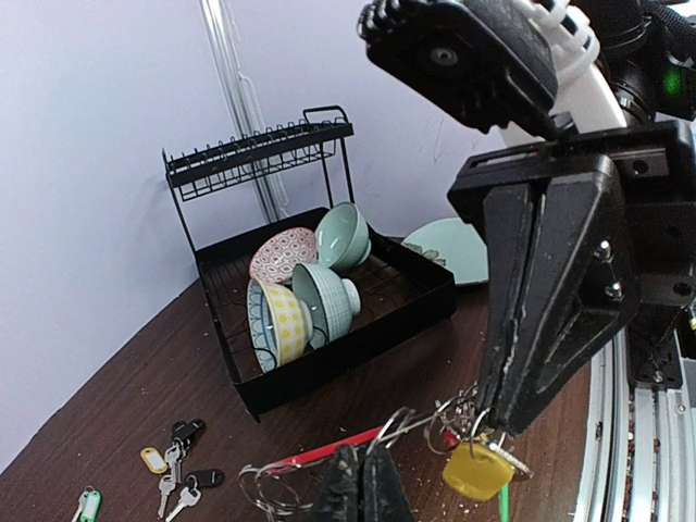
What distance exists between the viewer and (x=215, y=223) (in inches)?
28.98

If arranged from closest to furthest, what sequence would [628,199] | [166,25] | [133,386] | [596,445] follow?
1. [628,199]
2. [596,445]
3. [133,386]
4. [166,25]

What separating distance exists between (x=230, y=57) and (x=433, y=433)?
793 millimetres

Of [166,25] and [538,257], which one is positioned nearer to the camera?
[538,257]

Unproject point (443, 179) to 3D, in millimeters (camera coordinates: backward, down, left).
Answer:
(-634, -166, -152)

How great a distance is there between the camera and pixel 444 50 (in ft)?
0.254

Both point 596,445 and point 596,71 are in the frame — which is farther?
point 596,445

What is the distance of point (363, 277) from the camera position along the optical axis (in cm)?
58.1

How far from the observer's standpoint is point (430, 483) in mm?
295

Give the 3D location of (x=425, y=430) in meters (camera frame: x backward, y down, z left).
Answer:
(-0.340, 0.158, -0.067)

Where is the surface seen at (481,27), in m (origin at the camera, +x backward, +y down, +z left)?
(-0.067, -0.055, -0.028)

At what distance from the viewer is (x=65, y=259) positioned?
0.461 meters

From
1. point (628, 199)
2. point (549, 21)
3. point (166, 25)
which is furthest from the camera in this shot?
point (166, 25)

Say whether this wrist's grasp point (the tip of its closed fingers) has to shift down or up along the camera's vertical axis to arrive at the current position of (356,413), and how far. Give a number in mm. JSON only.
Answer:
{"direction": "down", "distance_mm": 102}

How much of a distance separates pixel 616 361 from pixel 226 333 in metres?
0.535

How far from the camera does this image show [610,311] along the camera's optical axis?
0.112 meters

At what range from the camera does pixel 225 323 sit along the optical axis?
21.69 inches

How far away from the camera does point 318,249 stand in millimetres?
598

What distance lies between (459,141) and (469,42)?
0.550 m

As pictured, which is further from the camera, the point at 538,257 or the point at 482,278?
the point at 482,278

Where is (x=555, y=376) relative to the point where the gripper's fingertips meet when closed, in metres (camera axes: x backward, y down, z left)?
(-0.008, -0.019, -0.061)

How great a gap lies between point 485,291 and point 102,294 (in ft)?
2.042

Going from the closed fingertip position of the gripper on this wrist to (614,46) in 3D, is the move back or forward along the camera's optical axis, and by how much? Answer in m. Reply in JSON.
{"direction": "forward", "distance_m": 0.023}

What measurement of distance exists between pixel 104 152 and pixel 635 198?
0.684 meters

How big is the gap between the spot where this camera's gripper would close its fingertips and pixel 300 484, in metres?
0.279

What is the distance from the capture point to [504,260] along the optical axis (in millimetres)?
110

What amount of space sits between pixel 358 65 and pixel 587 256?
608 mm
